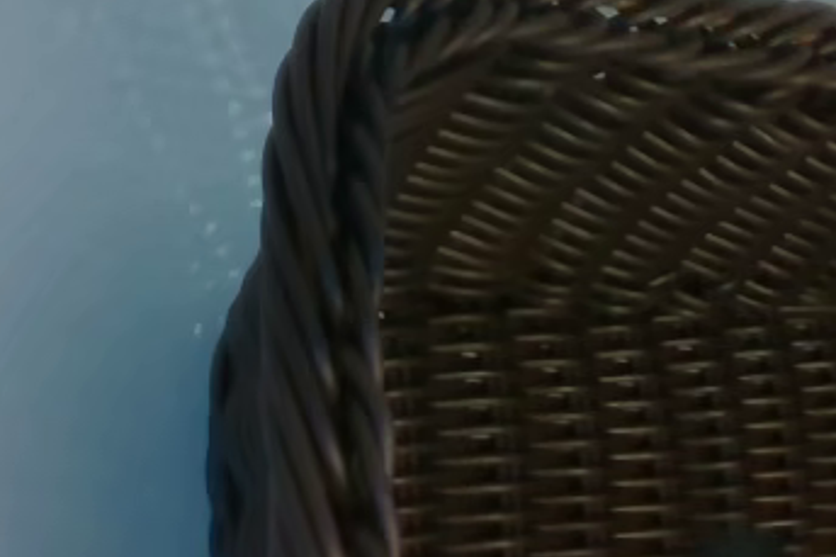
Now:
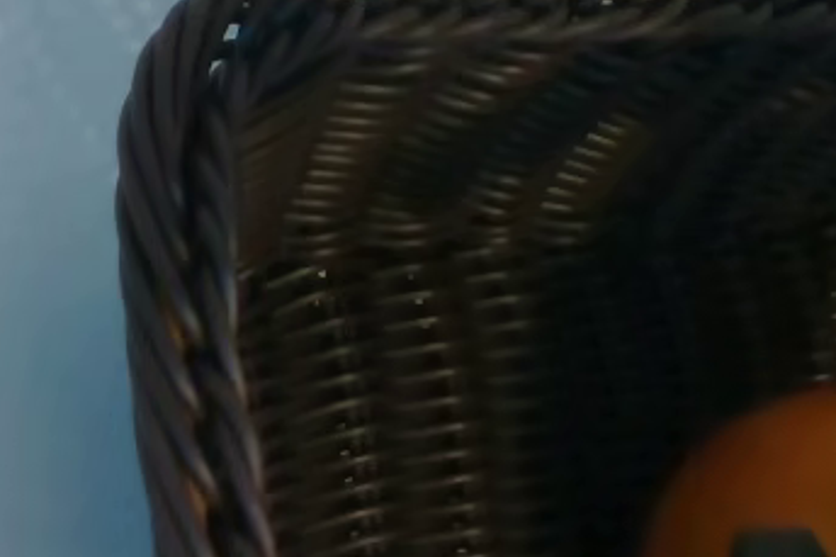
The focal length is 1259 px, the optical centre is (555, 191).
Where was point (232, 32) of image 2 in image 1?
[388, 15]
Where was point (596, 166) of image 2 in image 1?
[670, 231]
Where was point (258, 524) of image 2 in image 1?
[386, 514]
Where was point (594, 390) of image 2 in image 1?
[634, 468]
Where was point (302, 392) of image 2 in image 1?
hidden
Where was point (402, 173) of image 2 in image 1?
[484, 210]
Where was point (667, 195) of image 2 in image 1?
[722, 274]
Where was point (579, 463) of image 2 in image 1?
[615, 543]
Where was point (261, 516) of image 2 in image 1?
[388, 510]
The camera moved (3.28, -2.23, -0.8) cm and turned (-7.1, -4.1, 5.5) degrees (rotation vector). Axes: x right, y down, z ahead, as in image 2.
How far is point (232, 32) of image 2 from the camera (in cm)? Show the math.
In image 1: (388, 15)
Lens distortion: small
Corrected for the turn = (388, 15) rotated by (7.1, 4.1, -5.5) degrees = (452, -133)
Shift in x = 452 - 232 = 220 px
Pixels from centre = 452 - 555 = -103 px
Depth = (focal length * move right - pixels from centre * move ahead) / shift = (1259 * 3.28 - (-103) * (-0.8)) / 220 = (4129.52 - 82.4) / 220 = 4047.12 / 220 = 18.4 cm
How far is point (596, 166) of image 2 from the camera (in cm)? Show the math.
In image 1: (670, 231)
Lens distortion: small
Corrected for the turn = (670, 231) rotated by (7.1, 4.1, -5.5) degrees = (758, 59)
Shift in x = 758 - 596 = 162 px
Pixels from centre = 758 - 555 = 203 px
Depth = (focal length * move right - pixels from centre * move ahead) / shift = (1259 * 3.28 - 203 * (-0.8)) / 162 = (4129.52 - (-162.4)) / 162 = 4291.92 / 162 = 26.5 cm
